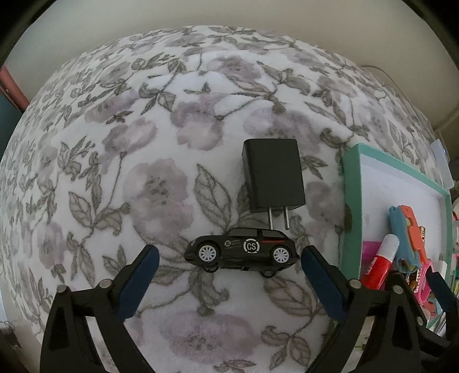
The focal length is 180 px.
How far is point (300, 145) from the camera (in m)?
0.155
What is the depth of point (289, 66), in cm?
19.3
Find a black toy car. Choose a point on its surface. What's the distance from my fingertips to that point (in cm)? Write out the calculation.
Where the fingertips would meet: pixel (228, 243), depth ≈ 13.1 cm
Black toy car: pixel (266, 251), depth ≈ 10.2 cm
Ahead = object depth - fingertip depth = 10.2 - 13.1 = -2.9 cm
Right of the fingertips ≈ 2.3 cm
Down from the fingertips ≈ -0.2 cm
Distance = sqrt(ahead^2 + right^2 + down^2) = sqrt((-2.9)^2 + 2.3^2 + (-0.2)^2) = 3.7 cm
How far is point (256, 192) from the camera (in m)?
0.117
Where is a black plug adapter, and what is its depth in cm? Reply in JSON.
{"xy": [271, 162], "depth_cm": 12.0}
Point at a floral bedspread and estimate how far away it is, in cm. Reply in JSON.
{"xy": [123, 155], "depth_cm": 15.1}
